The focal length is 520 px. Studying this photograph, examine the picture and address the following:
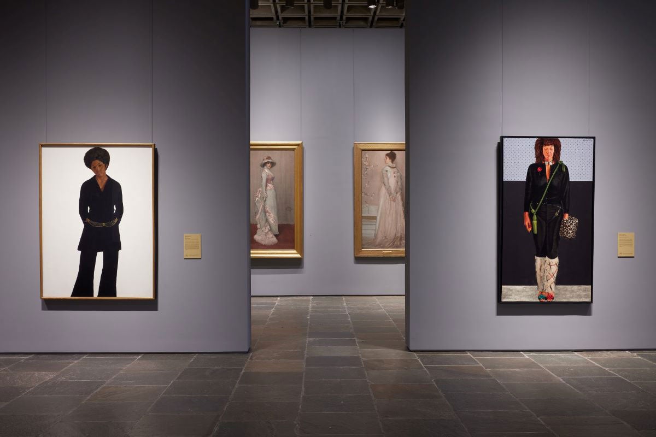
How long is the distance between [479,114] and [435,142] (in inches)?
23.8

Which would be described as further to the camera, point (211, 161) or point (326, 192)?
point (326, 192)

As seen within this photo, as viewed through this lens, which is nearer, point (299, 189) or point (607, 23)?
point (607, 23)

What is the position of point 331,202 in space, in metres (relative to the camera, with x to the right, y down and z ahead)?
(0.06, -0.32, 10.38)

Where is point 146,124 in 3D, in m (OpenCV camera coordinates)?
(-2.09, -1.08, 5.95)

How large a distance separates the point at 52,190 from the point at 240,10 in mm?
2960

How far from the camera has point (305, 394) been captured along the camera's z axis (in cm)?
459

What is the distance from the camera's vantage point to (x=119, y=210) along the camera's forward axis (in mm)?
5879

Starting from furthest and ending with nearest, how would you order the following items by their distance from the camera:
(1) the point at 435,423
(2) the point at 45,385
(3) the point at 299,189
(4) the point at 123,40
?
(3) the point at 299,189 > (4) the point at 123,40 > (2) the point at 45,385 > (1) the point at 435,423

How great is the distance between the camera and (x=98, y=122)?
5.94 m

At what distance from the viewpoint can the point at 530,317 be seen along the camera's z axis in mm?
6059

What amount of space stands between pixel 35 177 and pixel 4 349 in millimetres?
1997

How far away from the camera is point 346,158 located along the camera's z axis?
10.4 meters

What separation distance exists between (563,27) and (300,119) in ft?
17.8

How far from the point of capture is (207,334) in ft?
19.7

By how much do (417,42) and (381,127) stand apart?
14.3ft

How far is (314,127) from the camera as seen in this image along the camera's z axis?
10359mm

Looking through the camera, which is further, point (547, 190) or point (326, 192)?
point (326, 192)

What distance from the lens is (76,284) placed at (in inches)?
232

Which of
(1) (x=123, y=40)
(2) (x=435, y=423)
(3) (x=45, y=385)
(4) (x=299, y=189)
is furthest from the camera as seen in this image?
(4) (x=299, y=189)

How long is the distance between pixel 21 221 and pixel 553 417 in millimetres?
5800

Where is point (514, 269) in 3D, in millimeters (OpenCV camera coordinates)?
(2160, 591, 5992)

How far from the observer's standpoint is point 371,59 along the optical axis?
1046 centimetres
